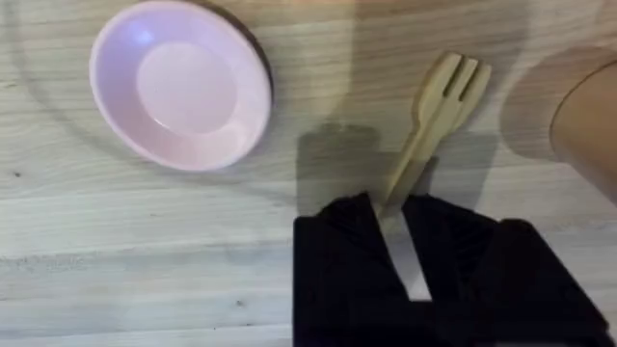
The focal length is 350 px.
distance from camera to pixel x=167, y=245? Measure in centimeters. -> 22.7
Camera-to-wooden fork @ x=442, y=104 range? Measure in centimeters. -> 17.0
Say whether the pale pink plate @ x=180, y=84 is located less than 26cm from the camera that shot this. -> Yes.
